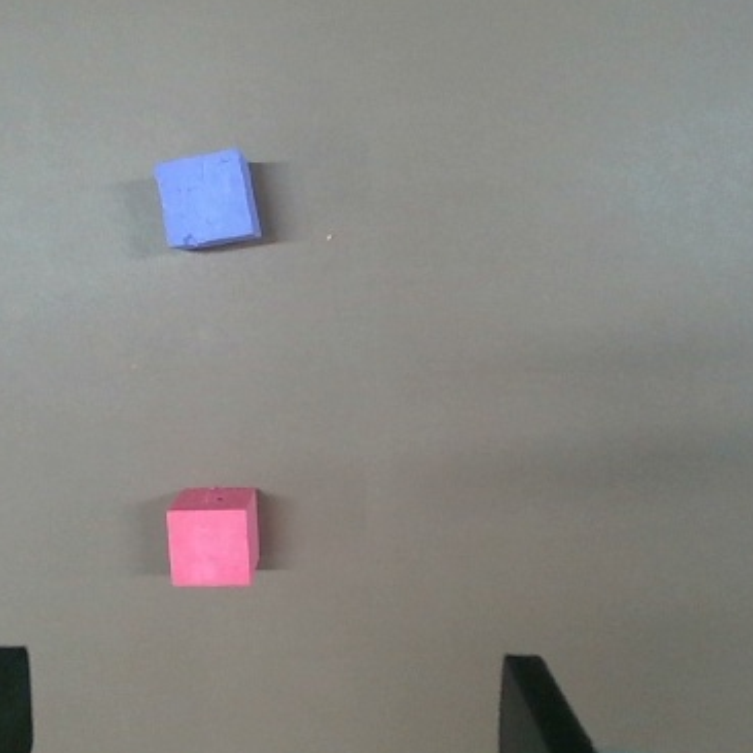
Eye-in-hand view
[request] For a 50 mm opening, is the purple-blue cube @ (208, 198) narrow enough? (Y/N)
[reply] N
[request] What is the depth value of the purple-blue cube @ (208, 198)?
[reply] 556 mm
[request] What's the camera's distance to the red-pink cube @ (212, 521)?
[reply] 593 mm
